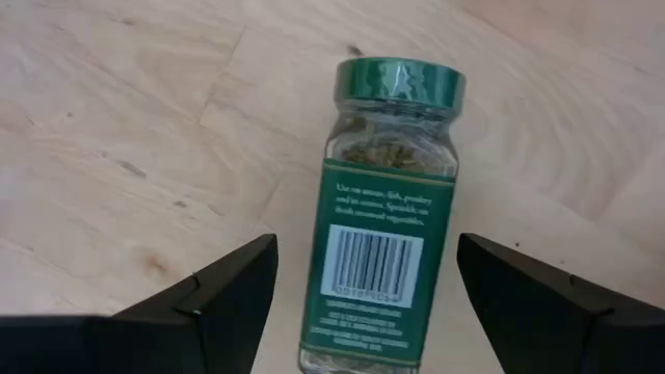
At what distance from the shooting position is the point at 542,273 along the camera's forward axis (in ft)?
0.247

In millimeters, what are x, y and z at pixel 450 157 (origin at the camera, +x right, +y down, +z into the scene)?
(37, -10, 106)

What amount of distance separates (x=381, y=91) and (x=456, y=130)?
0.198 feet

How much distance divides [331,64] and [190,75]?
2.49 inches

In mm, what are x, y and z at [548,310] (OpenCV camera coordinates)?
(43, 25, 68)

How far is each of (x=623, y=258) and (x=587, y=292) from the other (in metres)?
0.117

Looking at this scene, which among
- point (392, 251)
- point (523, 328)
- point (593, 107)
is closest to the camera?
point (523, 328)

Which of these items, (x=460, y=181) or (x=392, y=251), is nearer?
(x=392, y=251)

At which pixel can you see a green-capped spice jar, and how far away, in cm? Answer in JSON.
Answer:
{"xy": [387, 212], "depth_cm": 10.2}

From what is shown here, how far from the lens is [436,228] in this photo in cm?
10.2

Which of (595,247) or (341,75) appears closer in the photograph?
(341,75)

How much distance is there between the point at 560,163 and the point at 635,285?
6.7cm

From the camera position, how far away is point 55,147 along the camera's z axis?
15.6cm

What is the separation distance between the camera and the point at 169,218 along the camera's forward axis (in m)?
0.158

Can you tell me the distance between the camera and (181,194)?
0.156 m

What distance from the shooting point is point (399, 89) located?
0.101m

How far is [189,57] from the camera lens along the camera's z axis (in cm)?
14.9

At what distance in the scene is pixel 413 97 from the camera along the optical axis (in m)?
0.101
